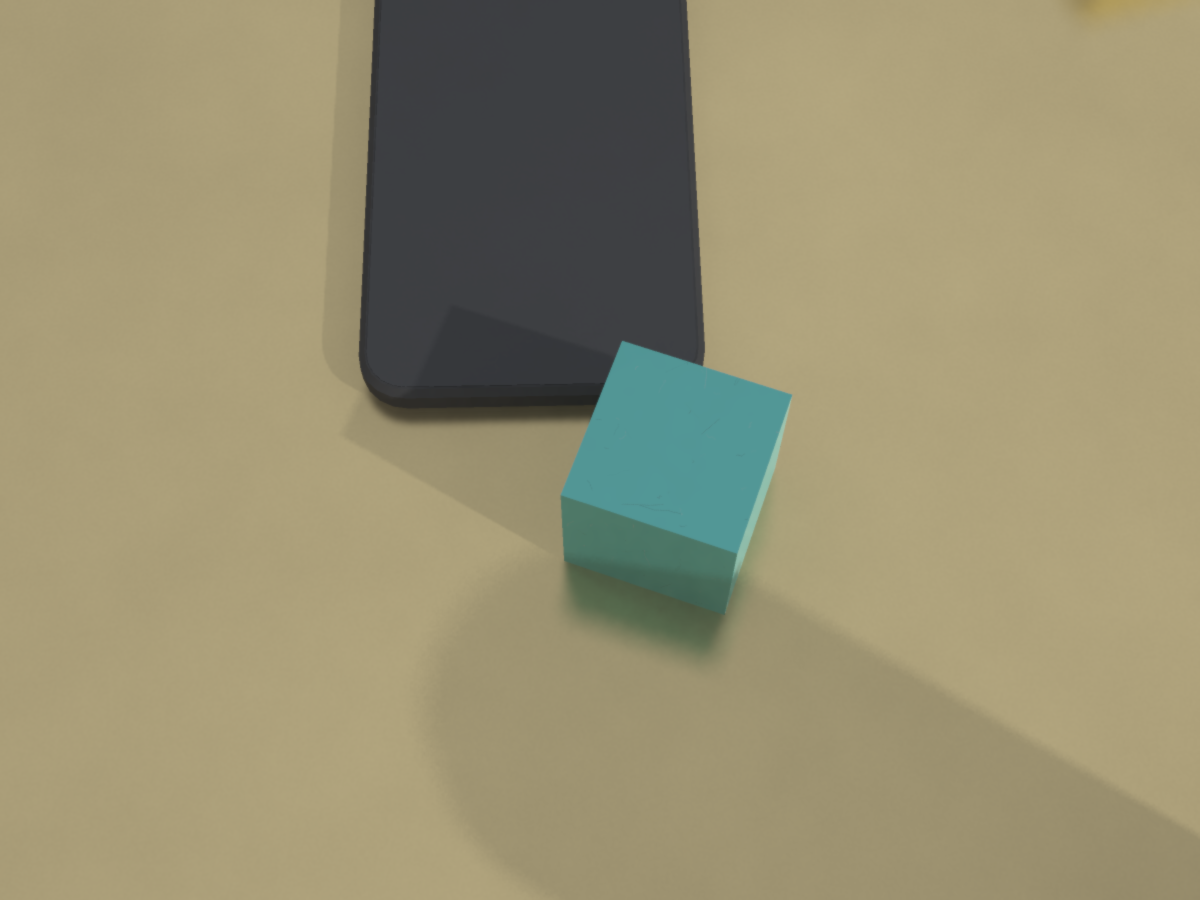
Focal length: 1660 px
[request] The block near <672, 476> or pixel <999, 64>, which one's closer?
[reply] the block near <672, 476>
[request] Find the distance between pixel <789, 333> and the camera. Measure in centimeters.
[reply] 37.8 cm
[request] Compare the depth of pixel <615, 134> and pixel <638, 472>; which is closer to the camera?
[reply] pixel <638, 472>
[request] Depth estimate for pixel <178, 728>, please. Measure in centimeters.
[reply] 34.0 cm
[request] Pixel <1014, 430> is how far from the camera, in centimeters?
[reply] 36.8 cm
